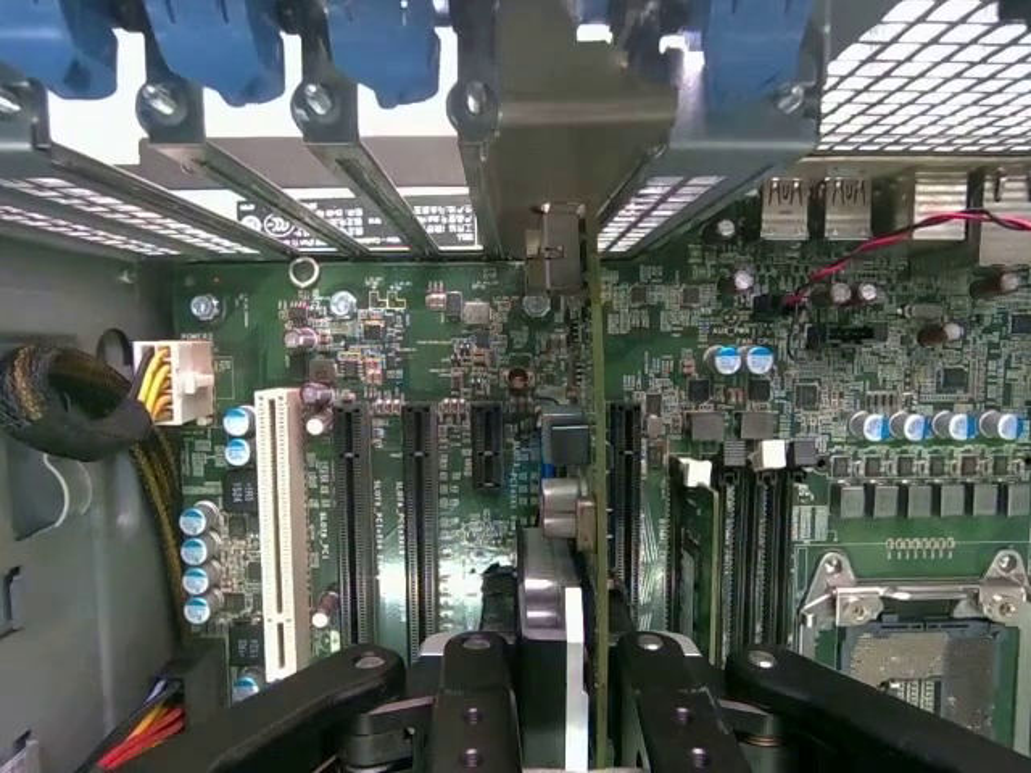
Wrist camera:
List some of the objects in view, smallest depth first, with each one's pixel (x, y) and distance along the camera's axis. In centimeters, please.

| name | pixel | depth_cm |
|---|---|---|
| blue plastic clip | [234, 49] | 7.1 |
| blue plastic clip | [70, 47] | 7.1 |
| blue plastic clip | [389, 47] | 7.1 |
| blue plastic clip | [751, 49] | 7.1 |
| red and black wire | [880, 242] | 14.8 |
| white power connector | [190, 361] | 17.7 |
| white PCI slot | [277, 411] | 17.9 |
| blue capacitor | [720, 359] | 18.4 |
| blue capacitor | [239, 421] | 18.5 |
| black PCIe slot | [487, 422] | 18.5 |
| black PCIe slot | [624, 421] | 18.5 |
| blue capacitor | [237, 451] | 18.5 |
| black PCIe slot | [419, 421] | 18.6 |
| blue capacitor | [200, 517] | 18.7 |
| blue capacitor | [197, 609] | 18.8 |
| black PCIe slot | [351, 422] | 18.9 |
| blue capacitor | [248, 682] | 19.1 |
| green motherboard | [749, 500] | 19.2 |

